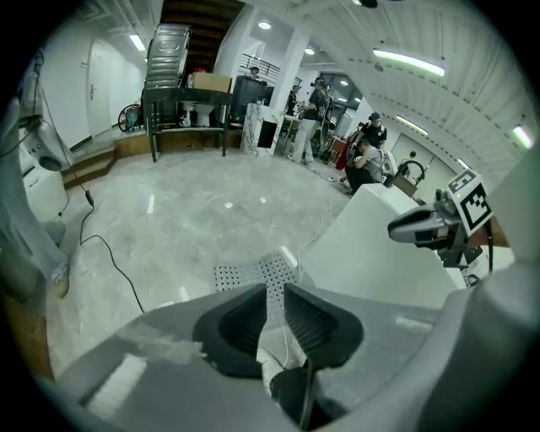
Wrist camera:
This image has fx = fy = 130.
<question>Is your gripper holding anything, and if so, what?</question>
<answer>No object is clearly held</answer>
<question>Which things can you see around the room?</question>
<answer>I can see several people, a dark table with a cardboard box on it, stacked chairs, a black cable on the floor, ceiling lights and a device with a black-and-white square marker.</answer>
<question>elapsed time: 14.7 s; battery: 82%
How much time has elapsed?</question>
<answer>14.7 seconds have elapsed.</answer>
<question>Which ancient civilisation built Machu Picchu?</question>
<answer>The Inca</answer>
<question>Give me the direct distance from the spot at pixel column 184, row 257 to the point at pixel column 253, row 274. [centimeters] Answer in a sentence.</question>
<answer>Measured in 3D, the distance from the spot at pixel column 184, row 257 to the point at pixel column 253, row 274 is 37.5 cm.</answer>
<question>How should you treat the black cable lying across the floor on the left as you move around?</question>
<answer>Avoid snagging or pulling it</answer>
